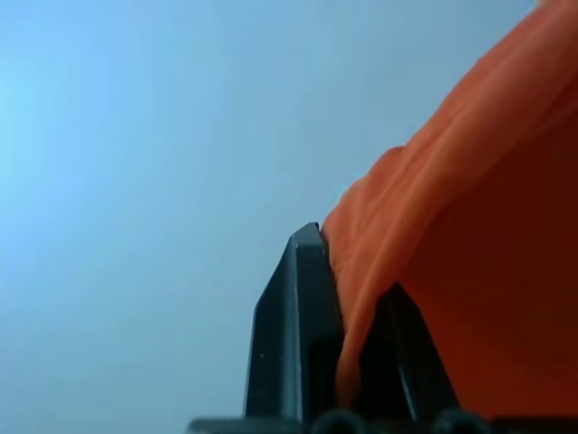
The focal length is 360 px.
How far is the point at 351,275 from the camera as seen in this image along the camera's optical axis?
6.7cm

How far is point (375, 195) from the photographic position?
0.083m

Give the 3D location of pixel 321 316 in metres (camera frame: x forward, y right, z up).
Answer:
(0.062, 0.006, -0.018)

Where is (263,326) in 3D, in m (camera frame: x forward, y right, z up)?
(0.066, -0.005, -0.021)

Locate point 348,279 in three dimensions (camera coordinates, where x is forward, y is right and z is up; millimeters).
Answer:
(67, 11, -12)

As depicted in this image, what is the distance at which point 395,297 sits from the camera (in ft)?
0.223

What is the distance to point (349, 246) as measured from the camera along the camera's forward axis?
7.3cm

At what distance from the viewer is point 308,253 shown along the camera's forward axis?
0.074 meters

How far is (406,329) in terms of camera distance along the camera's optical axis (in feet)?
0.213

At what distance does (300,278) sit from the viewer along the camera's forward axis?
2.66 inches

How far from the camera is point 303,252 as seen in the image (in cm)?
7.4

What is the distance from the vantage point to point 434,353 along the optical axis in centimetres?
6.3
